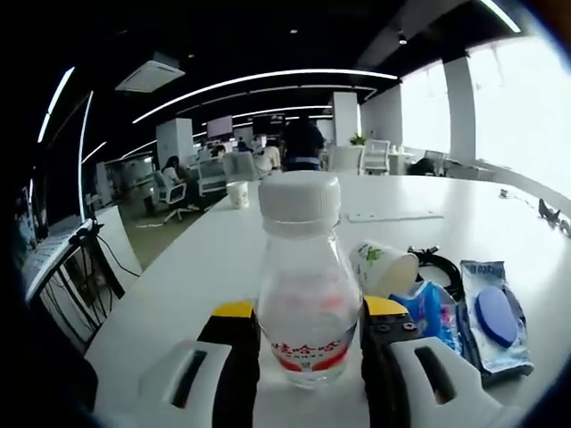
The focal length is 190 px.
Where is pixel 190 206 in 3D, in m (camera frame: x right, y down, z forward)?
(-1.847, -0.218, 2.672)

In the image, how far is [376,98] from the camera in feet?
14.81

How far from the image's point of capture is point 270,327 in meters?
0.08

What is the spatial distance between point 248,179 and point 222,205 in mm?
1727

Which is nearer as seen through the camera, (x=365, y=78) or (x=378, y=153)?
(x=378, y=153)

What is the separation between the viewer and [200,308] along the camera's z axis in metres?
0.21

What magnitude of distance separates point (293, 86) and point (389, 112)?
2.69 m

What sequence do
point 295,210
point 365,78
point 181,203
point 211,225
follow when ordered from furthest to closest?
point 365,78 → point 181,203 → point 211,225 → point 295,210

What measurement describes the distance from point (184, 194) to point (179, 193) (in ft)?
0.26

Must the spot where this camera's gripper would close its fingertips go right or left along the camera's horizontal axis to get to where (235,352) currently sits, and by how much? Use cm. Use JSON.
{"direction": "left", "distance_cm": 2.5}

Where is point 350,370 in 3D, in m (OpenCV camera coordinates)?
(0.044, 0.143, 0.134)

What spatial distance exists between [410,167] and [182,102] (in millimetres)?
5685

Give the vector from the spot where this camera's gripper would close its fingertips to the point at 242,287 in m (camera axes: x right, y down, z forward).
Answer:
(-0.089, 0.050, 0.132)

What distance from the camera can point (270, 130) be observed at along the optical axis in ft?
9.83

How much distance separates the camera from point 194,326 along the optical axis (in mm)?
181

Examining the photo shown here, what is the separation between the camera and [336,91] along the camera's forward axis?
461.7 cm

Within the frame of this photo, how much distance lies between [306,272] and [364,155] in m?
3.23

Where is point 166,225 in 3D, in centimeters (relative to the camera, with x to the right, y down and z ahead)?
(-226.9, 8.8, 251.1)

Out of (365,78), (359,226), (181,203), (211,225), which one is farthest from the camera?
(365,78)

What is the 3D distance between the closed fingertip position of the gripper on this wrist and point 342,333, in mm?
52

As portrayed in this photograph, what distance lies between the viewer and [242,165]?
2.22 metres

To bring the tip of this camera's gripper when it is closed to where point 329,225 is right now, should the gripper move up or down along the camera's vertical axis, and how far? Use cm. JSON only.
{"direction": "up", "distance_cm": 4.8}

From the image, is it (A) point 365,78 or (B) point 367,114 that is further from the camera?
(B) point 367,114

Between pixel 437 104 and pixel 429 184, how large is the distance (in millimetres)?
3015

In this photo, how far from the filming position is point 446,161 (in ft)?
6.88

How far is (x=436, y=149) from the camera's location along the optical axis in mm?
2661

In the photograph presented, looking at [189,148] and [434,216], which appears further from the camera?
[189,148]
